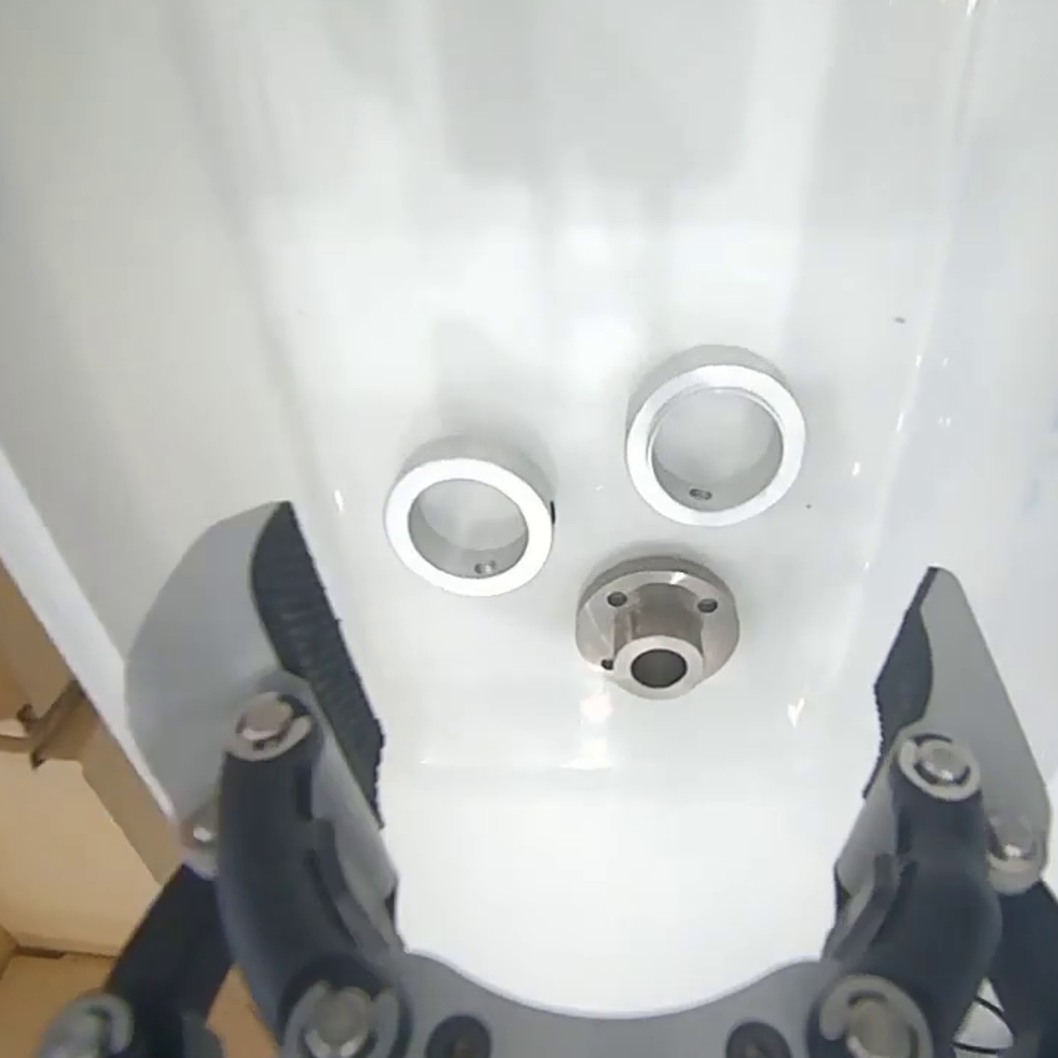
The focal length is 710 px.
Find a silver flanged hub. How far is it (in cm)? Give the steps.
Position in the image: (660, 629)
Opposite edges: (615, 682), (700, 567)
Apparent span = √((700 - 615)² + (682 - 567)²) = 143 px
True span ≈ 4.6 cm
Depth = focal length × true span / apparent span = 710 × 4.6 / 143 = 22.8 cm
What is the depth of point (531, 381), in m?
0.197
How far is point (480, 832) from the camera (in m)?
0.328
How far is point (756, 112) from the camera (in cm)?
15.8
